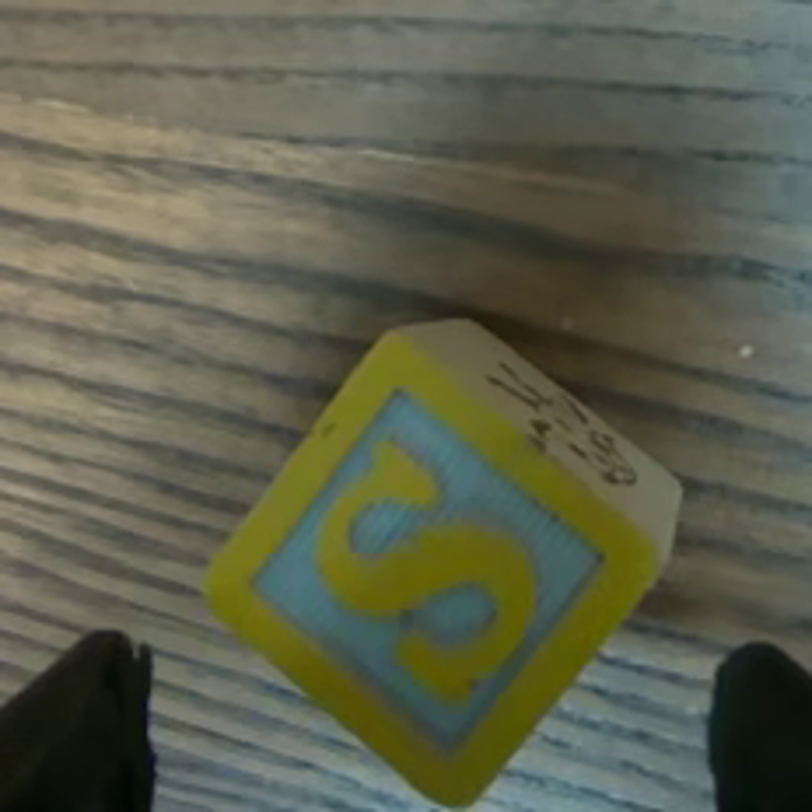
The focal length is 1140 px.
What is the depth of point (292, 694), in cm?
13.0
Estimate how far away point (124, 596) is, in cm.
13.3
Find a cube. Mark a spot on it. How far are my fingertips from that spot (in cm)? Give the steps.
Where the fingertips would meet: pixel (456, 699), depth ≈ 9.5 cm
Cube: pixel (449, 547), depth ≈ 8.7 cm
Ahead = object depth - fingertip depth = 8.7 - 9.5 = -0.8 cm
Right of the fingertips ≈ -0.1 cm
Down from the fingertips ≈ -1.4 cm
Straight-line distance = √(ahead² + right² + down²) = √((-0.8)² + (-0.1)² + (-1.4)²) = 1.6 cm
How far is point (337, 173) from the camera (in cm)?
12.8
